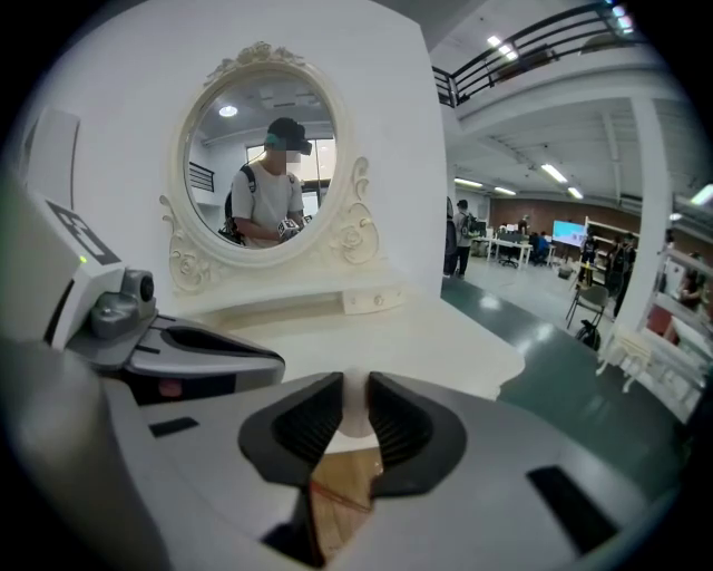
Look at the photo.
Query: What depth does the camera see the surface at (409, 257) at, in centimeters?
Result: I'd estimate 56.3 centimeters.
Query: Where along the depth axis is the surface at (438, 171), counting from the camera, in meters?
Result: Around 0.499 meters.
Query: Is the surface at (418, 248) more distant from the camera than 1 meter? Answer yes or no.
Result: No
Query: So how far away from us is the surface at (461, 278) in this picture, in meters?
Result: 2.979 meters, roughly.
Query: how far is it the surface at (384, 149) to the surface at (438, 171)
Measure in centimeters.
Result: ~22.8 centimeters
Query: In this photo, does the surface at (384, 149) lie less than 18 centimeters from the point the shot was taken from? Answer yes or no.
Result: No
